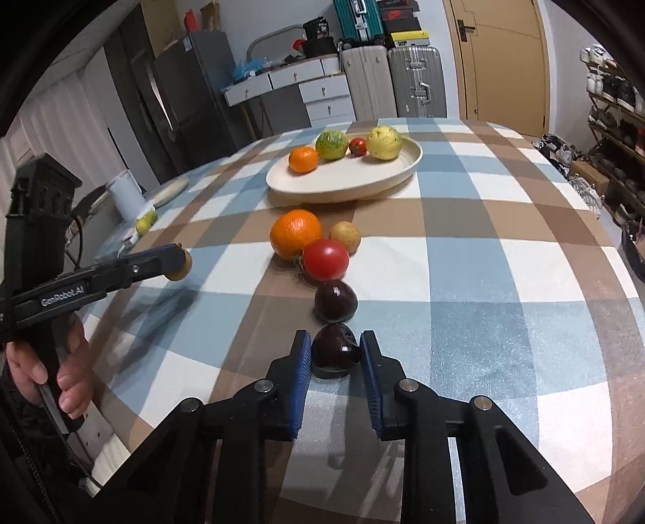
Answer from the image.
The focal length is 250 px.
Prompt: Find a plate and give the pixel.
Response: (387,179)

Prompt: Tell me if the spot at (302,474) is nearer to the camera than 17 centimetres.
Response: yep

Prompt: Does the spot at (321,460) lie farther from the camera than the spot at (453,327)?
Response: nope

